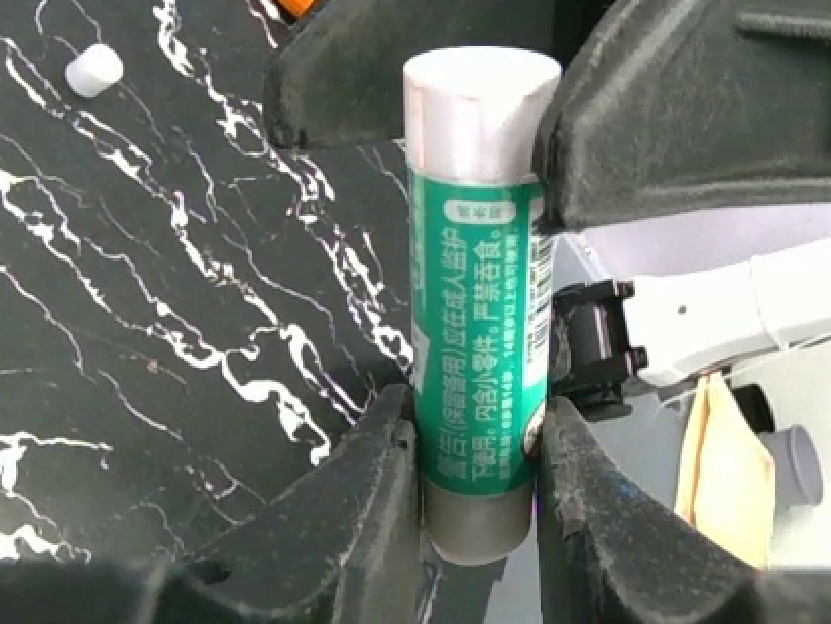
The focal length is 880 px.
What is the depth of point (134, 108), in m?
0.473
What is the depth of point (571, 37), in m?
0.162
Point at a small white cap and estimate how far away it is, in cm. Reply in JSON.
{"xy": [95, 67], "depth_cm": 43.8}
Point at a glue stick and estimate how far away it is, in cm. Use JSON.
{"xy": [475, 87], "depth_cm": 9.8}
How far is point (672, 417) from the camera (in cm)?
96.7
